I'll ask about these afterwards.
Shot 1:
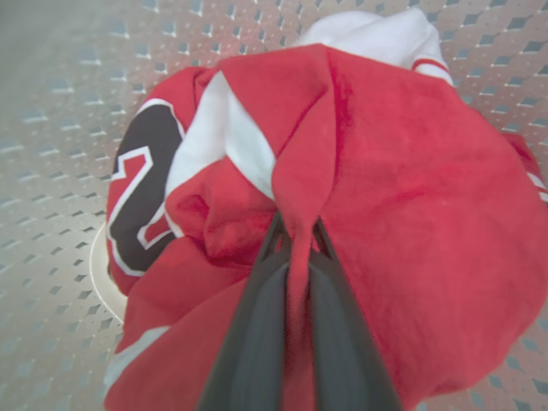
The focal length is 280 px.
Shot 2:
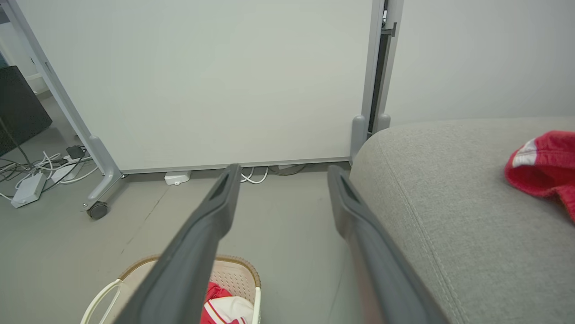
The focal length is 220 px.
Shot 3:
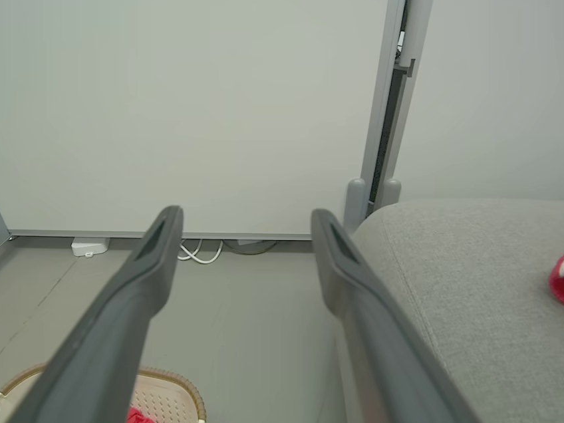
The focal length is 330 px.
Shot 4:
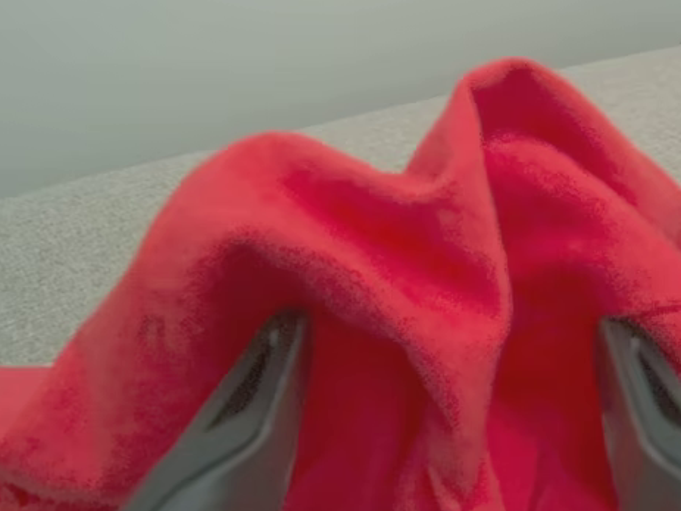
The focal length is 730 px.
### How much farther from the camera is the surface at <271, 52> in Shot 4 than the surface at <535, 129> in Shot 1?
55.7 cm

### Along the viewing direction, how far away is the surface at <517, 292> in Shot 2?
Roughly 16.5 cm

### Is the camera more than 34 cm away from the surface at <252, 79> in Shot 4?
Yes

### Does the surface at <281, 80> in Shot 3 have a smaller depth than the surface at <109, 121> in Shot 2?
Yes

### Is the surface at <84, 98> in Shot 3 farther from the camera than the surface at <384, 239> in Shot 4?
Yes

